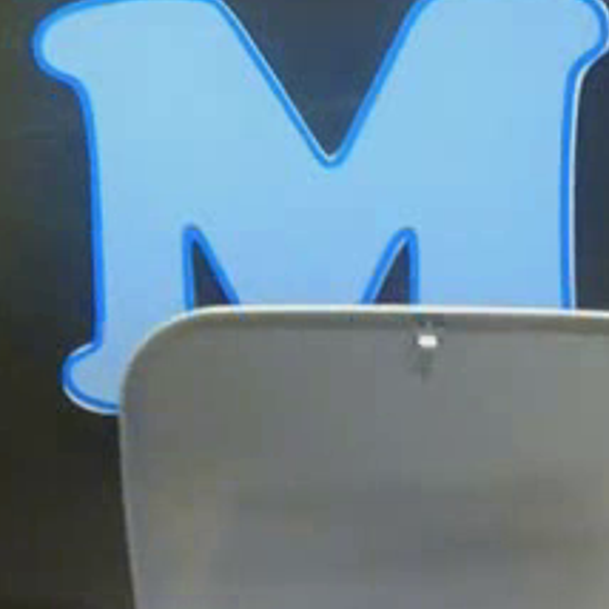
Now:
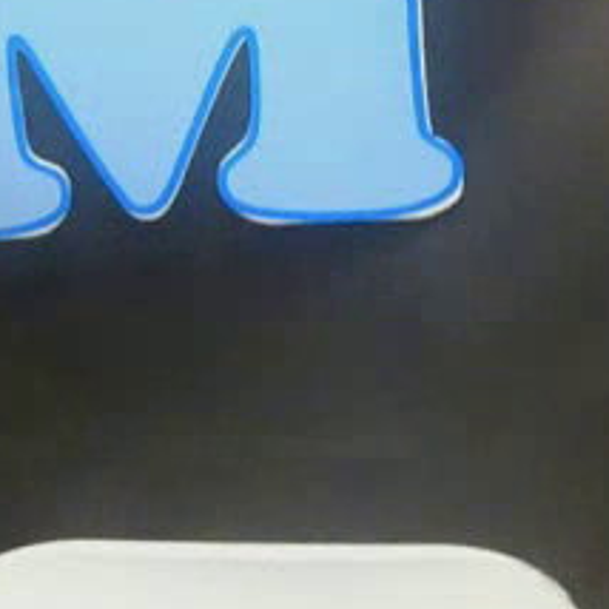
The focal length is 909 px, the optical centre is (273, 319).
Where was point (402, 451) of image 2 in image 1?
out of view
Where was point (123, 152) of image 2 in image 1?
hidden
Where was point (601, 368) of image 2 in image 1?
out of view
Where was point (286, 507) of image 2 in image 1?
out of view
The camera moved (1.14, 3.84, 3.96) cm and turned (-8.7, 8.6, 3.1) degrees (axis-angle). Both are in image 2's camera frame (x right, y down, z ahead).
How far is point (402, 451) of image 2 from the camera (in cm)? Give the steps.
Same point in image 1: out of view, so can't triangulate
Depth by eye ≈ 55.2 cm
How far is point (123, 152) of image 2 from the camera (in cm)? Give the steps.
Same point in image 1: hidden, so can't triangulate
Depth by eye ≈ 49.8 cm
